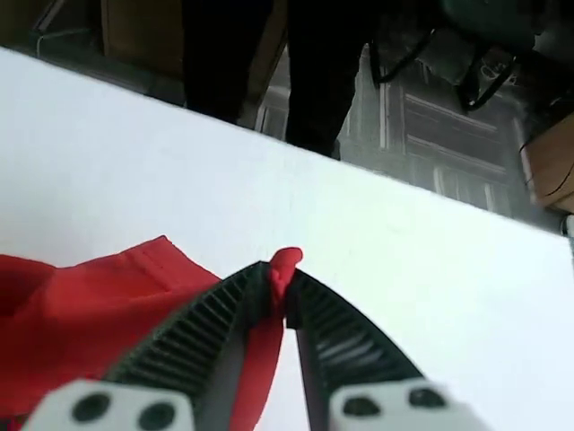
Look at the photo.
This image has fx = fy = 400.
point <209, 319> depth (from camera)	103 mm
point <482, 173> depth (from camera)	1593 mm
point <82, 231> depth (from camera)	335 mm
